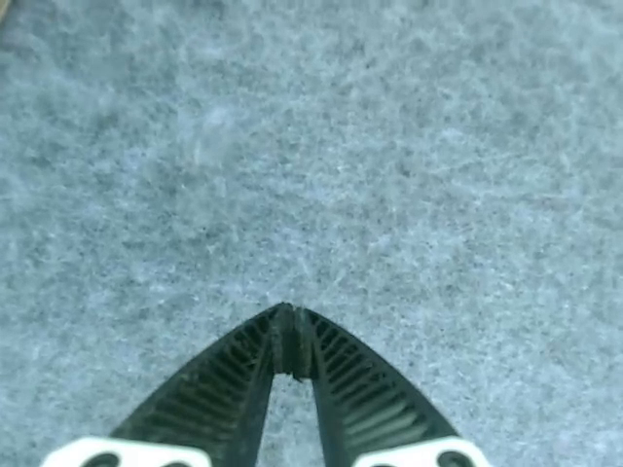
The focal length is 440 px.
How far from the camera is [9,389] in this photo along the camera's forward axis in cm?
13.0

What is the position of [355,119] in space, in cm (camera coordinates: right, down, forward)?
(1.0, -3.5, 13.2)

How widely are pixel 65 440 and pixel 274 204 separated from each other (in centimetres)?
9.6

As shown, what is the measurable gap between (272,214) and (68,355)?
7.4 cm

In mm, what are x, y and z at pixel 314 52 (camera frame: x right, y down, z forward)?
(-2, -53, 129)

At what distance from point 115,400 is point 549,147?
0.154 metres

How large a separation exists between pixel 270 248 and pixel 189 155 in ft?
0.118

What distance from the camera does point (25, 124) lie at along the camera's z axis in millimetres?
124

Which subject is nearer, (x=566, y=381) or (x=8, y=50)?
(x=8, y=50)

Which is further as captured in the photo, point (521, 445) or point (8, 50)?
point (521, 445)

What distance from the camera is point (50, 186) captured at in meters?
0.126

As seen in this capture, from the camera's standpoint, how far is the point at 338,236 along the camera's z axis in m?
0.135

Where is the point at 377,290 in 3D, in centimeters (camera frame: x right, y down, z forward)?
(1.7, 1.8, 13.8)

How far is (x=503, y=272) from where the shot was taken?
14.1 cm

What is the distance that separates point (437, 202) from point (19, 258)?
0.125 m

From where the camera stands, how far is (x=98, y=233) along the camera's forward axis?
0.422 feet

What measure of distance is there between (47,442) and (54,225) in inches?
2.61

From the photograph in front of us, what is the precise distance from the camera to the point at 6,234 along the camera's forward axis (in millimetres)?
126

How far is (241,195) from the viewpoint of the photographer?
0.131m

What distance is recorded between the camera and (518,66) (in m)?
0.134
